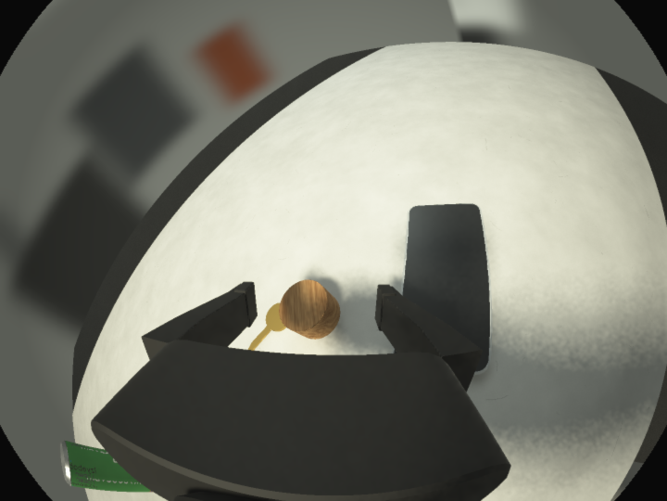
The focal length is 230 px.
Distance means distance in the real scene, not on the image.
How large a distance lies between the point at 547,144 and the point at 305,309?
0.331 metres

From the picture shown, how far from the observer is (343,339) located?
0.171m

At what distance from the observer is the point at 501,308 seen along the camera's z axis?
0.133m

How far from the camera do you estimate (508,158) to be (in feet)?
0.640

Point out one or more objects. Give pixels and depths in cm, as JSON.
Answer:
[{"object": "key", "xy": [270, 327], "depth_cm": 20.0}, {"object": "phone", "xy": [450, 270], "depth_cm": 15.7}, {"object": "cylinder", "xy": [309, 310], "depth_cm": 16.7}]

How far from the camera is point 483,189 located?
190 millimetres

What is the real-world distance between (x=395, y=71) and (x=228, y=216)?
1.718 ft

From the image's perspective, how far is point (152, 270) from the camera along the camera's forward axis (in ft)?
1.274

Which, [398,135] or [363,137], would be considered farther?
[363,137]

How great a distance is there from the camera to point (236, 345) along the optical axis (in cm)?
20.6

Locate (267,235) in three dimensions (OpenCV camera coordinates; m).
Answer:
(-0.081, -0.019, 0.277)

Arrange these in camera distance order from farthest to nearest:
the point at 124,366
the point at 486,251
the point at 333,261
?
1. the point at 124,366
2. the point at 333,261
3. the point at 486,251

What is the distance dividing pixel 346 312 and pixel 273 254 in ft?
0.372

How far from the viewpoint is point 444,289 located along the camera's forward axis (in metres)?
0.152

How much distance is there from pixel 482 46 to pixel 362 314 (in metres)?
0.866

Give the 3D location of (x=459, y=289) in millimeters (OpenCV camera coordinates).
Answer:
(89, 27, 148)

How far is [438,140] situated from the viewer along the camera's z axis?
9.90 inches

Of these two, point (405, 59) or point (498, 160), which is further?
point (405, 59)
